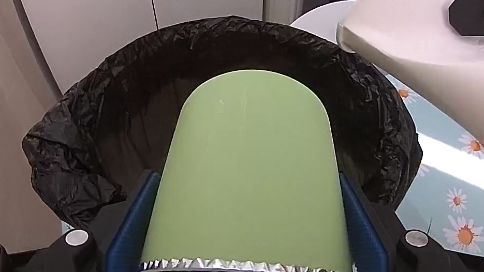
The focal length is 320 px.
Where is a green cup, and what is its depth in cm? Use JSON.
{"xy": [250, 188], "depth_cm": 8.5}
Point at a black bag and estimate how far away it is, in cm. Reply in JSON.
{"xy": [109, 130], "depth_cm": 25.9}
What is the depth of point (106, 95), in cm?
24.7
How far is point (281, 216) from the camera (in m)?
0.079
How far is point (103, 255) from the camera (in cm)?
6.8
